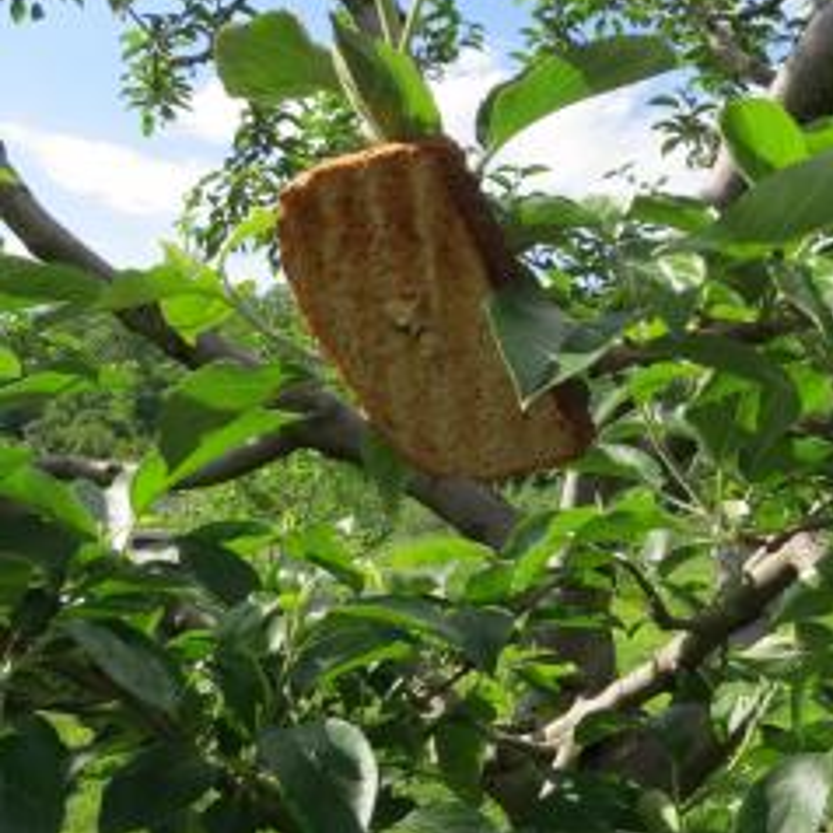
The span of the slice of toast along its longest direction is 115 millimeters.
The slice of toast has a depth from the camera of 711 millimeters.
